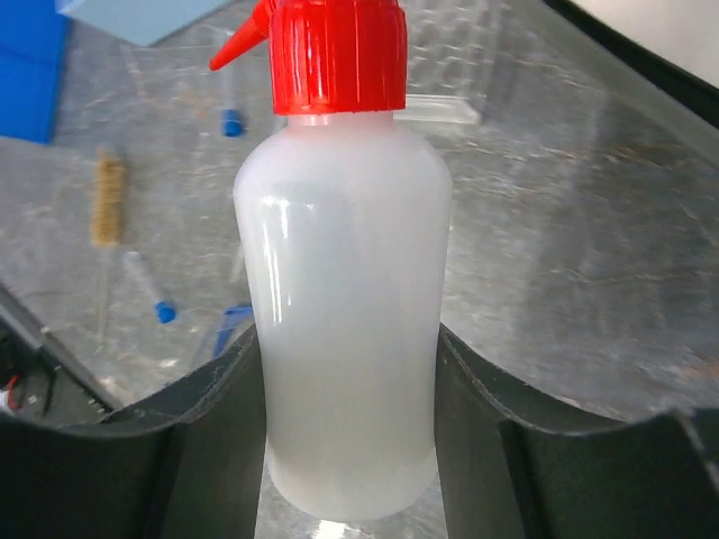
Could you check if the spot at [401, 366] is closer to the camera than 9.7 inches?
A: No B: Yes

B: Yes

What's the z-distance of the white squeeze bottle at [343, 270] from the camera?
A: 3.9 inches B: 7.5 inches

A: 3.9 inches

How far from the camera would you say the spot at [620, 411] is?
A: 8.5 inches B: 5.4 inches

A: 8.5 inches

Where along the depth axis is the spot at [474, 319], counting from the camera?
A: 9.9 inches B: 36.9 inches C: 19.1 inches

A: 9.9 inches

